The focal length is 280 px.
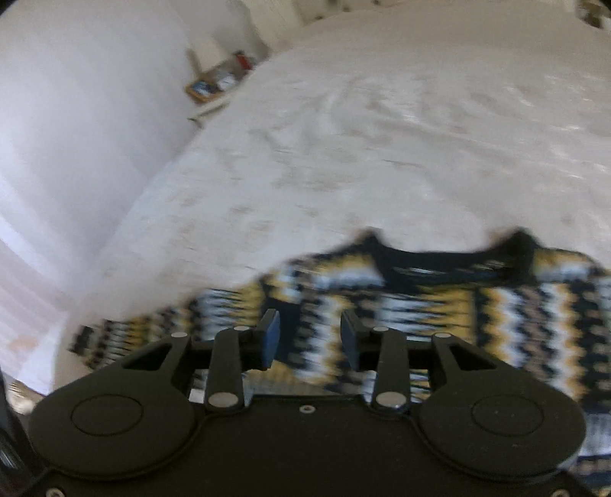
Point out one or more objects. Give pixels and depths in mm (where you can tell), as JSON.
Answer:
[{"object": "bed cover", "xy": [382, 134], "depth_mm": 421}, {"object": "white wall", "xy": [76, 115]}, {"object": "sweater", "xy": [497, 306], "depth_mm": 207}]

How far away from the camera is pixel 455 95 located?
0.411m

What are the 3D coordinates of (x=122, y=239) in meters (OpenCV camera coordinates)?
(-0.388, -0.029, 0.497)

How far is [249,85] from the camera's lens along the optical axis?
3.068ft

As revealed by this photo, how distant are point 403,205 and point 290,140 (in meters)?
0.293

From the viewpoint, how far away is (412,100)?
17.78 inches

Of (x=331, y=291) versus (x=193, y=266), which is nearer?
(x=331, y=291)

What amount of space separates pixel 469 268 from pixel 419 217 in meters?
0.087

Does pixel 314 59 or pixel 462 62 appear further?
pixel 314 59

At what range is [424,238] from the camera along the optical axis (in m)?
0.284

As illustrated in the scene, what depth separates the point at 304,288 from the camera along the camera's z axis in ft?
0.984

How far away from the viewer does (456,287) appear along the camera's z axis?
0.235 m

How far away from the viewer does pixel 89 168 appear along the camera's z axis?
1.018 metres

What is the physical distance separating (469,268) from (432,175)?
14.6 cm

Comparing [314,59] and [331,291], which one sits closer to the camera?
[331,291]

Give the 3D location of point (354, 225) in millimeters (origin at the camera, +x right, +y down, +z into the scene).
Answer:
(53, -33, 329)

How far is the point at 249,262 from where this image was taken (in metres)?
0.355

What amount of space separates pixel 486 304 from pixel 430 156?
0.226 m
